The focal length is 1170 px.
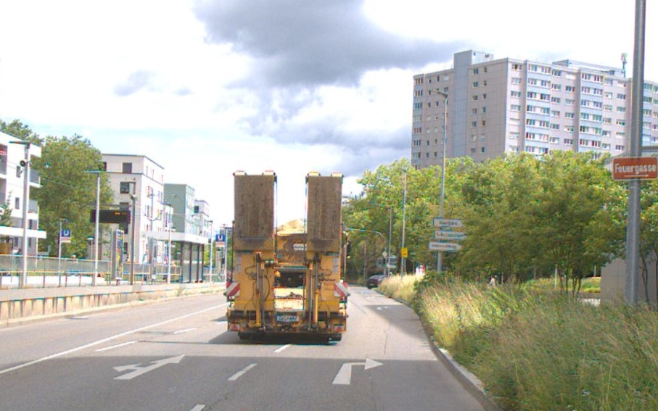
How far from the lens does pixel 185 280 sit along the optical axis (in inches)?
2618

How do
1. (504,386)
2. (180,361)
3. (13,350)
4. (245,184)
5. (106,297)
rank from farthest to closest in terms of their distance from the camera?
(106,297) → (245,184) → (13,350) → (180,361) → (504,386)

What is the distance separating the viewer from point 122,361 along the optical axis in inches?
768

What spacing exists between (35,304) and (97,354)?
13.3 metres

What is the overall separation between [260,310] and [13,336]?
233 inches

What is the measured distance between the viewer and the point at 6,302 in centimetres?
3065

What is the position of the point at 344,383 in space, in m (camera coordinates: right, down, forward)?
(0.21, 2.38, 16.27)

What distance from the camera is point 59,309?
3627 centimetres

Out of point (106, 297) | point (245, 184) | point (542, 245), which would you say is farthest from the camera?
point (106, 297)

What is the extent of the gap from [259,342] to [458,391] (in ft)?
35.5

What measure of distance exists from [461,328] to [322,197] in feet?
14.1

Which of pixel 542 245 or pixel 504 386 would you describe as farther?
pixel 542 245

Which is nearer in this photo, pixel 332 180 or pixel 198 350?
pixel 198 350

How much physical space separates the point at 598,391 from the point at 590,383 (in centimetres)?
9

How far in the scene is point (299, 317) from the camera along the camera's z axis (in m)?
24.4

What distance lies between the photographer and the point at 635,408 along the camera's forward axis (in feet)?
29.2

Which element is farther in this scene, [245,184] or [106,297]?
[106,297]

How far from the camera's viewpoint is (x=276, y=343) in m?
25.4

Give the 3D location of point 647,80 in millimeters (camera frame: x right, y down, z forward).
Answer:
(3484, -1308, 12846)

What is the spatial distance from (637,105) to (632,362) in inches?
141

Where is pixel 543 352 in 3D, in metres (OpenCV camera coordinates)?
(2.31, 1.51, 12.52)

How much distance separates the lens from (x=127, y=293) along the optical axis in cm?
4769

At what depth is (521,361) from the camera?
1212 cm
